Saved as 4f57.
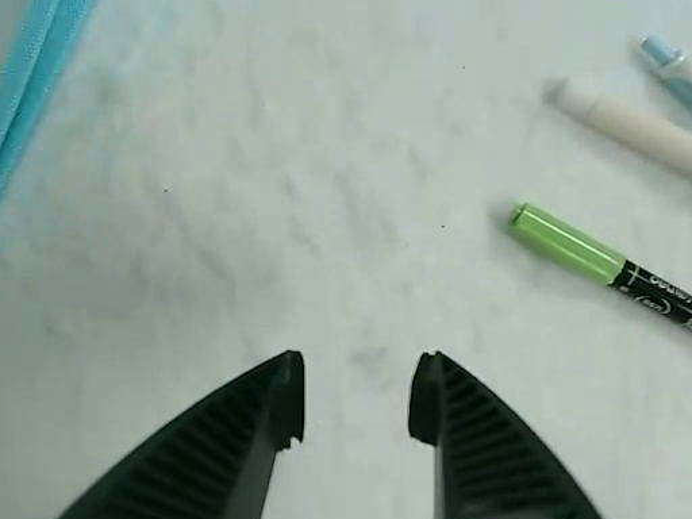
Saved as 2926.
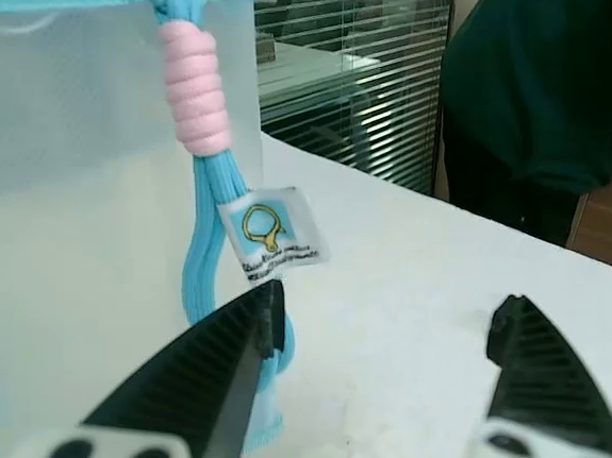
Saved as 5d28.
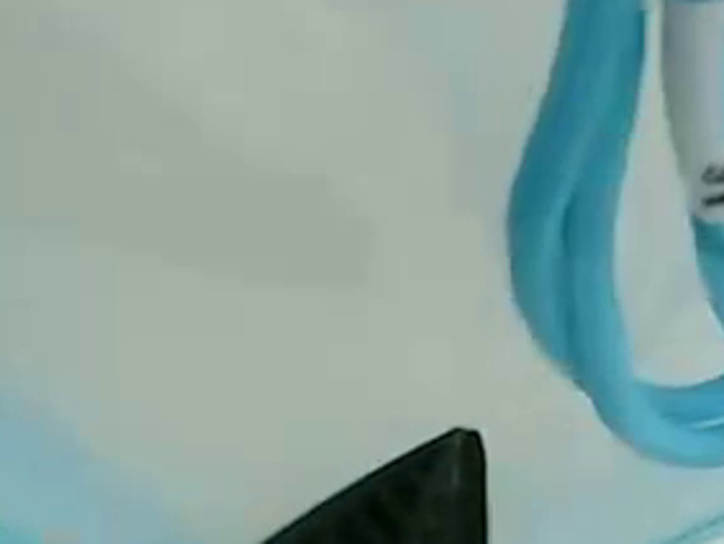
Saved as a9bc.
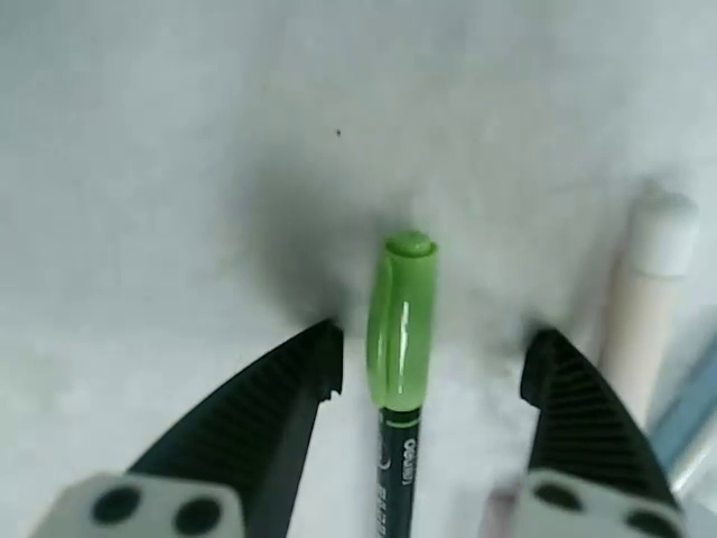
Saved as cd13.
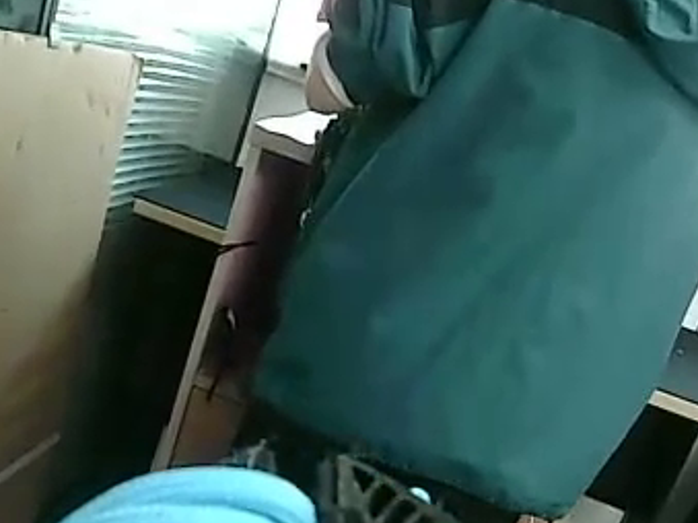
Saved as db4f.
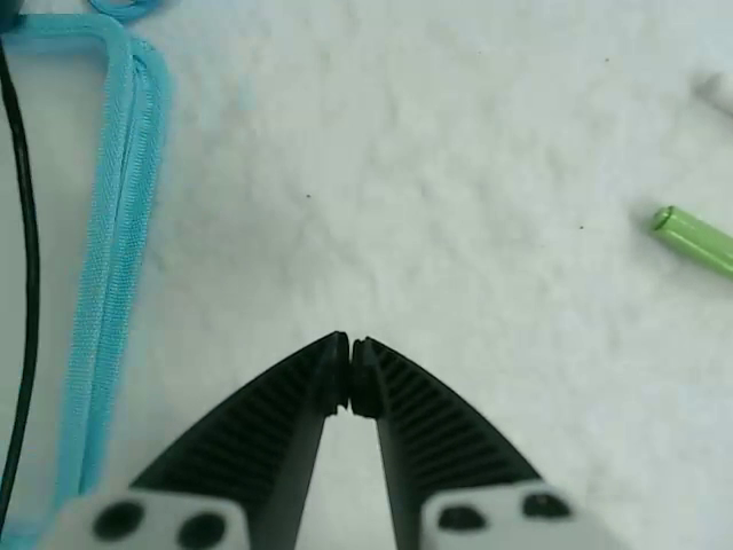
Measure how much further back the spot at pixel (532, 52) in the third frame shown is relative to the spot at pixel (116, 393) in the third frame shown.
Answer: about 0.064 m
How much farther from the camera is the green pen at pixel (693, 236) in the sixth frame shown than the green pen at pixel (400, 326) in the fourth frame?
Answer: 0.056 m
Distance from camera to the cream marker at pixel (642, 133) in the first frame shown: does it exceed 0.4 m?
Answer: no
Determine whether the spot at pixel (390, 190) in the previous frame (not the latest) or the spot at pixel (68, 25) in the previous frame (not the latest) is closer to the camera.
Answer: the spot at pixel (390, 190) in the previous frame (not the latest)
